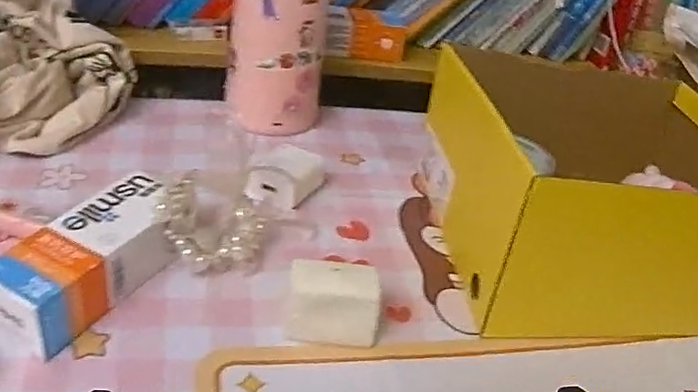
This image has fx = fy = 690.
**Question:** which way should the yellow cardboard box @ (612,259) move sideways to be horizontally centered in the image? one word please.
**Answer:** left

**Question:** Does the toothpaste carton @ (77,259) need to move down or up in the image so that it reaches the pink cylinder?
**Answer:** up

**Question:** Determine if the pink cylinder sits right or left of the toothpaste carton @ (77,259) in the picture.
**Answer:** right

**Question:** camera frame: the location of the pink cylinder @ (280,37) relative to the white charger @ (287,177), as left/right, up/down, forward/back distances? In centimeters, please.
**Answer:** 1.2 centimetres left; 12.2 centimetres up; 5.7 centimetres forward

**Question:** To get the white block @ (333,302) over to the yellow cardboard box @ (612,259), would it have to go right or left in the image?
**Answer:** right

**Question:** With the gripper fingers opening to 8 centimetres, is the white block @ (333,302) narrow enough to fit between them? (yes/no)
**Answer:** yes

